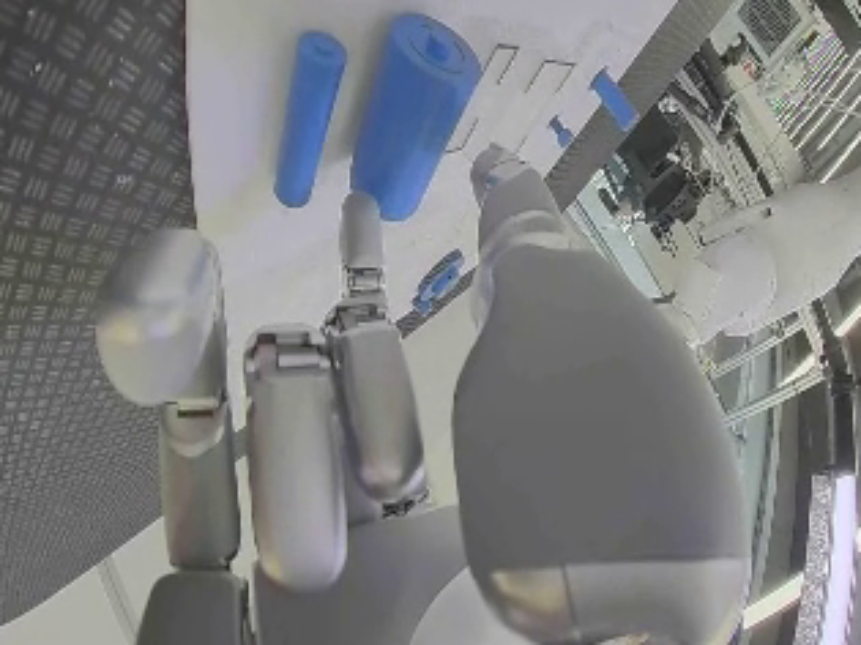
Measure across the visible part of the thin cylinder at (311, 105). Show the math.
Actual size ≈ 4.9 cm
Edges: (294, 207), (324, 35)
Size in pixels = √((324 − 294)² + (207 − 35)²) = 175 px
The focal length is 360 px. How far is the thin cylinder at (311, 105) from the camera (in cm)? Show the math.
Depth = focal length × actual size ÷ size in pixels = 360 × 4.9 ÷ 175 = 10.1 cm
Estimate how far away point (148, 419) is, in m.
0.181
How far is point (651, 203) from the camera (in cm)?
165.4
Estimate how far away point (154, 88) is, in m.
0.072
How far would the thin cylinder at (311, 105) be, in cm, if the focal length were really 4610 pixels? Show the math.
Depth = focal length × actual size ÷ size in pixels = 4610 × 4.9 ÷ 175 = 129.1 cm
